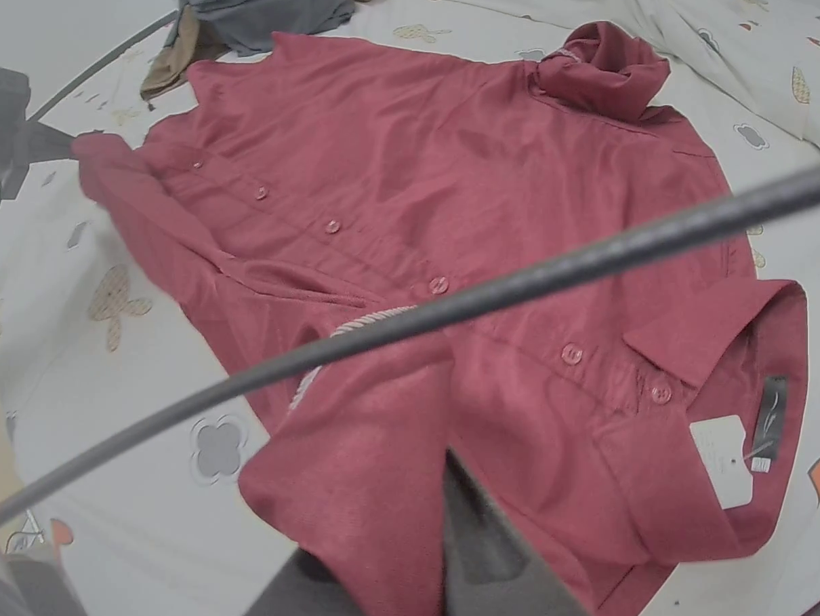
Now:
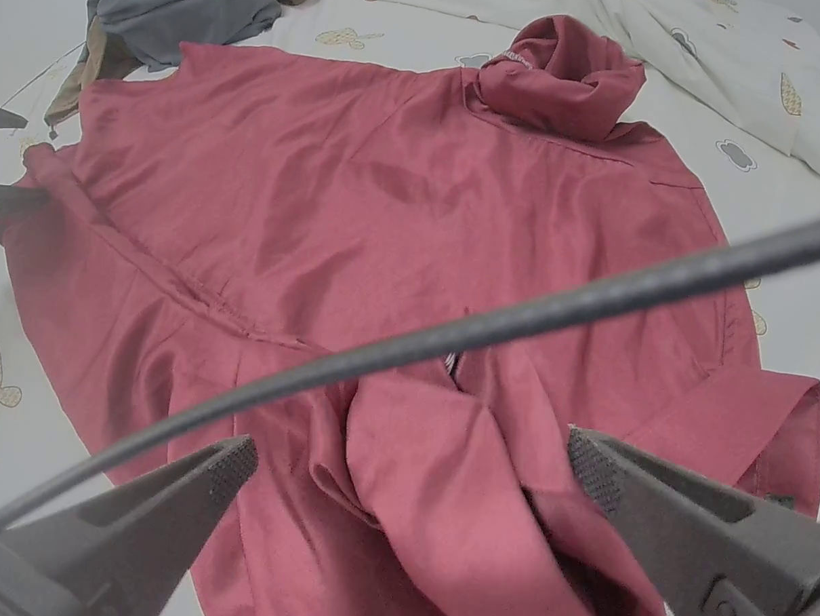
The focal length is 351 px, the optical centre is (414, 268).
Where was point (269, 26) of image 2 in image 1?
[347, 20]
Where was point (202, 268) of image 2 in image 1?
[328, 202]
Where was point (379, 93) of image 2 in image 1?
[458, 79]
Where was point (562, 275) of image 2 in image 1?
[604, 211]
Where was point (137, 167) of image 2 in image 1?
[254, 130]
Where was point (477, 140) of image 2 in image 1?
[538, 116]
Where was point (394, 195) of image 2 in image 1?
[477, 153]
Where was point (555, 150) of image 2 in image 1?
[598, 125]
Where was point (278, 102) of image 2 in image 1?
[375, 83]
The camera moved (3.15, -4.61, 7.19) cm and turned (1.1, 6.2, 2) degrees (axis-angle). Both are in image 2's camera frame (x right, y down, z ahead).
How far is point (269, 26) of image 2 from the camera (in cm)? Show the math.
Match in image 1: (347, 20)
Lens distortion: too large to triangulate
Estimated depth ≈ 44.6 cm
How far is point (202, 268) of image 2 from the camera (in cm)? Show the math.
Match in image 1: (328, 202)
Lens distortion: too large to triangulate
Estimated depth ≈ 19.3 cm
